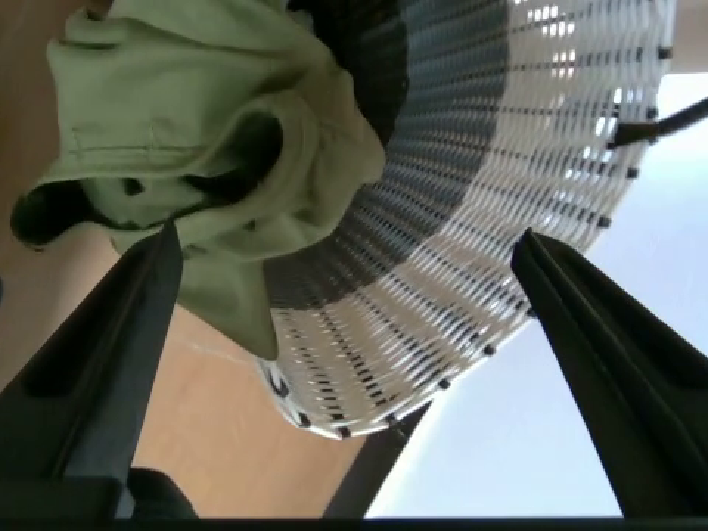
<question>Please report the distance between the lens and pixel [696, 292]. Report lengths in inches. Round it. Don't use digits.</question>
<answer>twenty-seven inches</answer>
<question>How far does pixel [688, 34] lie from the point of view of this shot (inches)? Round it. Don't use digits.</question>
<answer>thirty inches</answer>
<question>Distance of pixel [546, 27] from the lens (inches)? Round it. Don't use digits.</question>
<answer>sixteen inches</answer>
<question>Of pixel [434, 193] and pixel [455, 356], which lies nearer to the camera?</question>
<answer>pixel [455, 356]</answer>
<question>Estimate the distance from the camera to pixel [614, 192]. Report lengths in inches. Round it. Don't use digits.</question>
<answer>fourteen inches</answer>
<question>Work out how far pixel [486, 295] is from the camera's viewpoint. Report lengths in inches. Round it. Don't use digits.</question>
<answer>fifteen inches</answer>
<question>What's the straight distance from pixel [546, 27] over to pixel [486, 295] (inches)? Round it. Don't use digits.</question>
<answer>nine inches</answer>
